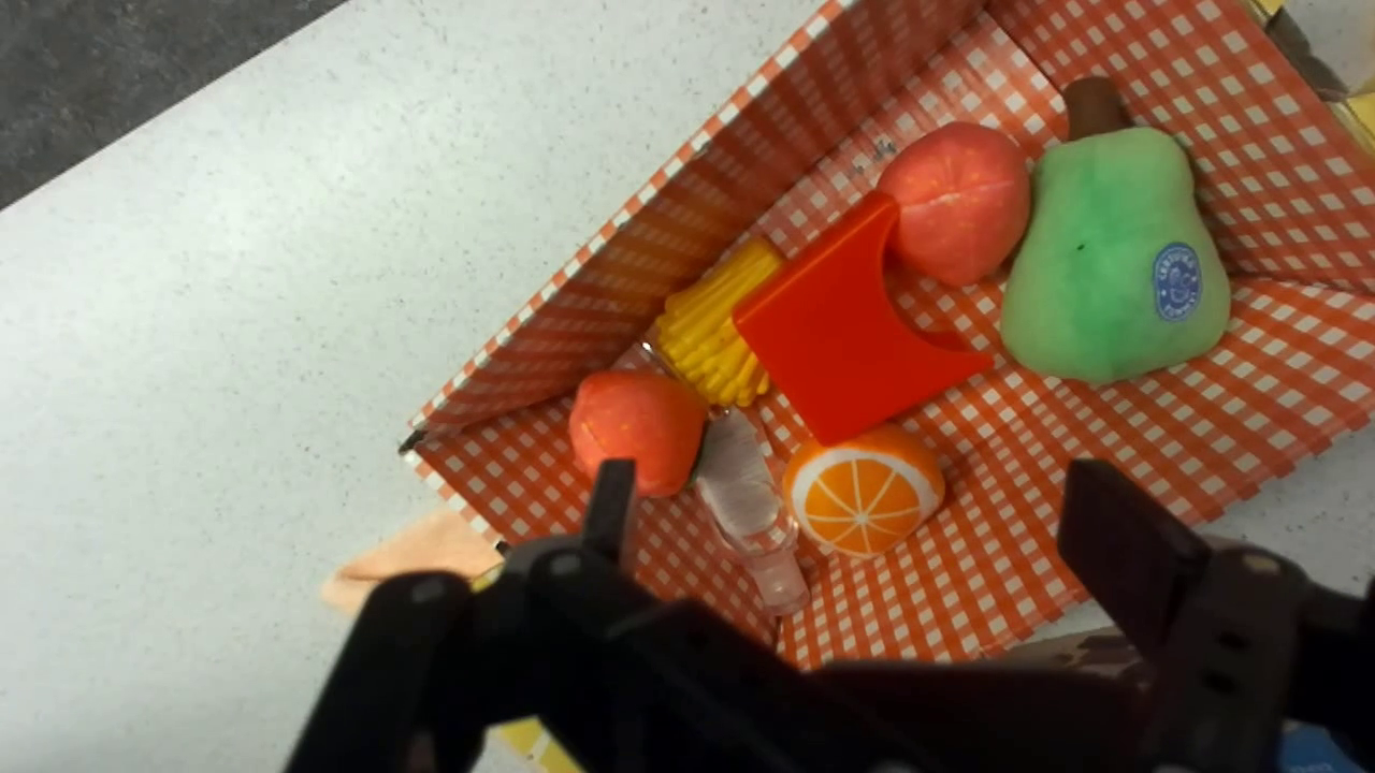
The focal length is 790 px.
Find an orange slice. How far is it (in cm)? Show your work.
Position in the image: (862, 484)
Edge pixels: (790, 509), (942, 476)
Size in pixels = sqrt((942 - 790)^2 + (509 - 476)^2) = 156 px
Real size ≈ 5.8 cm
Depth = focal length * real size / size in pixels = 790 * 5.8 / 156 = 29.4 cm
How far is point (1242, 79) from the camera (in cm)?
20.8
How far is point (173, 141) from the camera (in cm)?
35.6
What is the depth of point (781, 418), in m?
0.33
